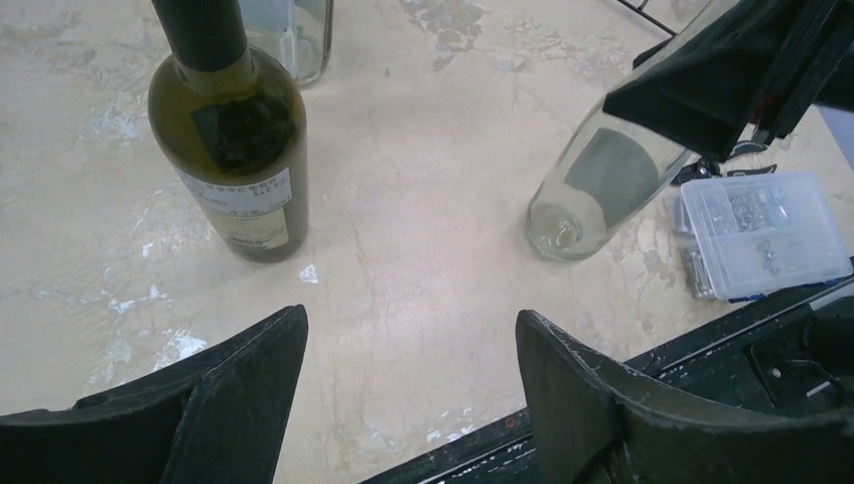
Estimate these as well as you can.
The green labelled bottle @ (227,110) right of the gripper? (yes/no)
no
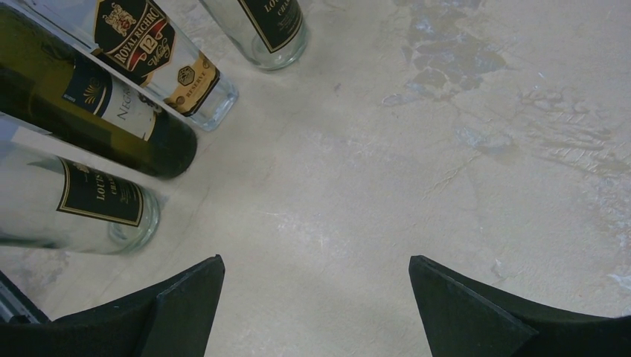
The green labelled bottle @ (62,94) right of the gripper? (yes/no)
no
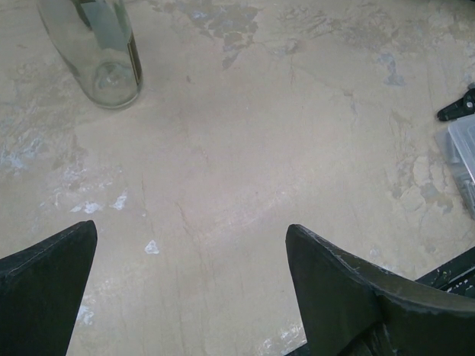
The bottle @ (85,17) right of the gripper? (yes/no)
no
